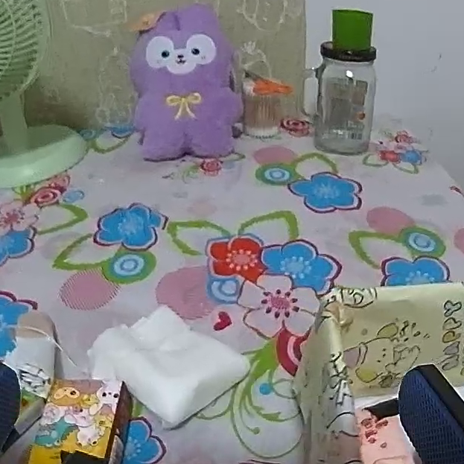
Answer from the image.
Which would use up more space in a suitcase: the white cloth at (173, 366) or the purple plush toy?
the purple plush toy
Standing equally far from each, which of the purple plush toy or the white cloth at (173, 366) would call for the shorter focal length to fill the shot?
the purple plush toy
